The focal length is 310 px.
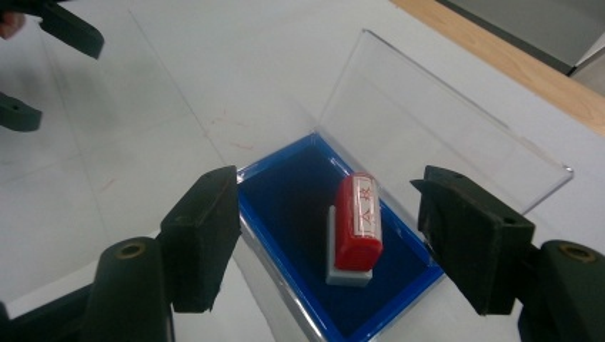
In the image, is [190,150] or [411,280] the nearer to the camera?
[411,280]

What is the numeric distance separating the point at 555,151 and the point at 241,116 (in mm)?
276

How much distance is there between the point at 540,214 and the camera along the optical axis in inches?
9.04

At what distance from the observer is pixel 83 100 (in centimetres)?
27.4

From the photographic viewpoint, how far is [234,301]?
18.3cm

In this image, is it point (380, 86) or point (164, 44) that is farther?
point (164, 44)

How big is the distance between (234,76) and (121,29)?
14.9cm

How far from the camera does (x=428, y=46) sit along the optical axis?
35.4 cm

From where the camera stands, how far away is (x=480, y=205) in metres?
0.08

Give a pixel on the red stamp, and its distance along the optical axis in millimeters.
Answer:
[357,221], 144 millimeters

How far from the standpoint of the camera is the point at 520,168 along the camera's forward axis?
0.510ft

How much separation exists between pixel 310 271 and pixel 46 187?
200 millimetres

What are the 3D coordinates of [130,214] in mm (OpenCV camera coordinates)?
(-119, 31, 214)

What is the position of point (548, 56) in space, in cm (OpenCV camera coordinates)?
(108.7, -50.4, 135.6)

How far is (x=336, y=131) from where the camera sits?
0.27 metres

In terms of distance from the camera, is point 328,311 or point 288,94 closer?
point 328,311

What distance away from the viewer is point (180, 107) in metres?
0.28

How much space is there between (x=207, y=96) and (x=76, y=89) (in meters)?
0.12

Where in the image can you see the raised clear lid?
(435, 134)
